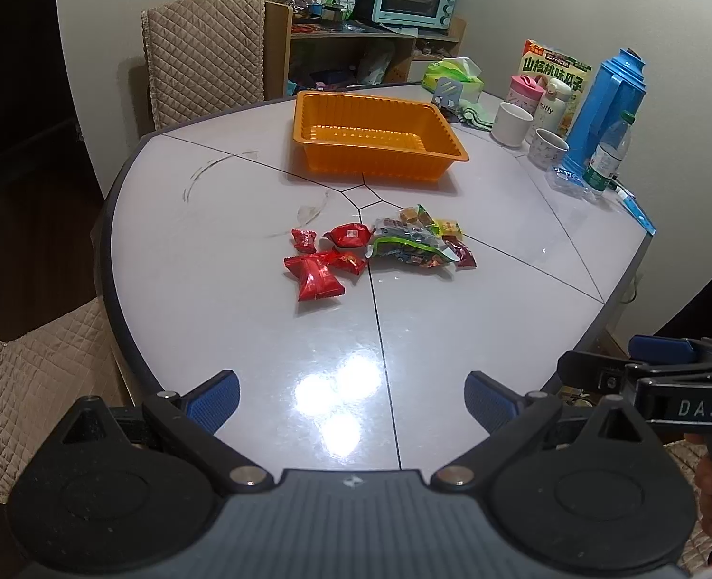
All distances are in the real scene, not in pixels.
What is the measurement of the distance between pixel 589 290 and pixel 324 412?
45.0 cm

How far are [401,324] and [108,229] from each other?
1.391ft

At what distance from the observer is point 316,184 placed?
20.53 inches

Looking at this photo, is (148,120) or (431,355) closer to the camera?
(431,355)

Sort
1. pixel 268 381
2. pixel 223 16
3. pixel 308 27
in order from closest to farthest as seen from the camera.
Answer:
pixel 268 381 < pixel 223 16 < pixel 308 27

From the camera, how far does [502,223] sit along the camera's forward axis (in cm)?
53.7

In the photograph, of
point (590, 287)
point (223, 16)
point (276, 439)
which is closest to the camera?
point (276, 439)

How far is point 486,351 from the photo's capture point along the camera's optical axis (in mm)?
387

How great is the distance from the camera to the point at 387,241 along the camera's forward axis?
41.0cm

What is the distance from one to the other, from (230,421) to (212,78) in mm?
1197

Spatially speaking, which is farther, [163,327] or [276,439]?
[163,327]

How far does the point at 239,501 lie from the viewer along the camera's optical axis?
0.052m

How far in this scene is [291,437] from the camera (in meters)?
0.301

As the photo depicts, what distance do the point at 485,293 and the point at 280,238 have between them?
27.5 centimetres

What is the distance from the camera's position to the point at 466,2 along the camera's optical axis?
1.166 m

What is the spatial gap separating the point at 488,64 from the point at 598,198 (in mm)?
1020

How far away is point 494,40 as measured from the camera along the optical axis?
1.200 m

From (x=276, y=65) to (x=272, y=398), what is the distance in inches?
45.89

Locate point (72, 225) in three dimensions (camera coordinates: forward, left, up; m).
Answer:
(1.318, 1.405, 0.316)

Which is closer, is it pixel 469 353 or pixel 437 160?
pixel 469 353

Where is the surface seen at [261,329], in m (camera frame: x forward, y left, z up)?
(0.363, 0.100, -0.042)

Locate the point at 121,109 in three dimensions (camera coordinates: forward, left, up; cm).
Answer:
(107.6, 95.8, 73.4)

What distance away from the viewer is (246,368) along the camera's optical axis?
1.098 feet
